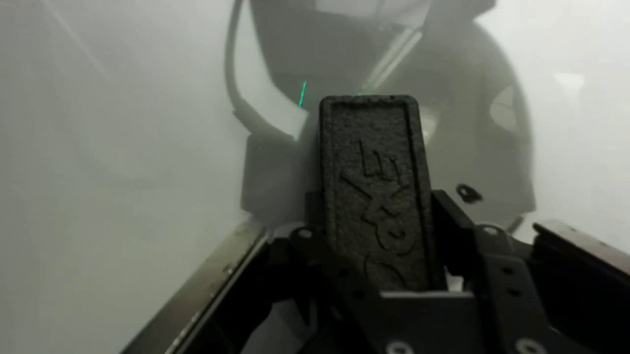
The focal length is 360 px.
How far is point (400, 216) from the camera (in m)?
0.152
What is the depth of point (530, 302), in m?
0.085
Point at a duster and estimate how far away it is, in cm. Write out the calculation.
Pixel: (374, 162)
Edges: (323, 202), (429, 186)
Size in the image = √((429 − 323)² + (202 − 186)²) = 107 px
Physical size ≈ 4.7 cm
Depth = focal length × physical size / size in the image = 360 × 4.7 / 107 = 15.8 cm
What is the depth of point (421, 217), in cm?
15.2
